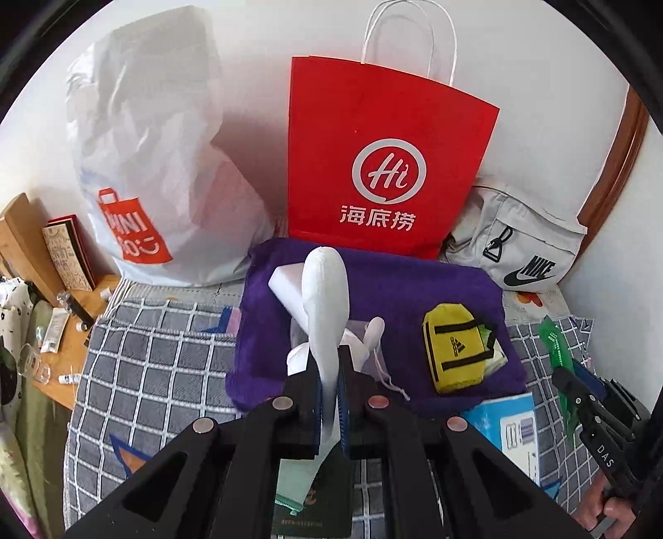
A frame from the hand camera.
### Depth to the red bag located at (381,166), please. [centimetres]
25.1 centimetres

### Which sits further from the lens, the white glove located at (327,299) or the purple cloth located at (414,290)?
the purple cloth

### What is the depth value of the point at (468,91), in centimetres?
25.3 centimetres

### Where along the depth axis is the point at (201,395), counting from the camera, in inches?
9.2 inches

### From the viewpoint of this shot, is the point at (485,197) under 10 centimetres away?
no

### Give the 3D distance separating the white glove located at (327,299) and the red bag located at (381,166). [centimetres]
21.7 centimetres

